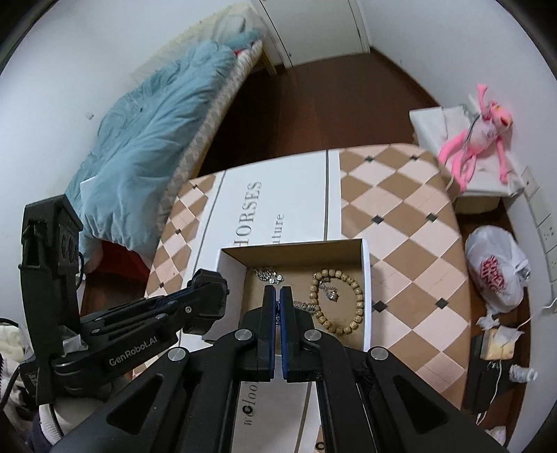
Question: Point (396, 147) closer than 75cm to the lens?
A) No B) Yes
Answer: B) Yes

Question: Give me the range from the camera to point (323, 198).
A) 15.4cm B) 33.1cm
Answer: B) 33.1cm

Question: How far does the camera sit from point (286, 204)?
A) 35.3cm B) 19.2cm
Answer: A) 35.3cm

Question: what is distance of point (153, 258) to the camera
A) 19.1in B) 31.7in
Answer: A) 19.1in

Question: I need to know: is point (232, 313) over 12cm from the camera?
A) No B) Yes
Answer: B) Yes

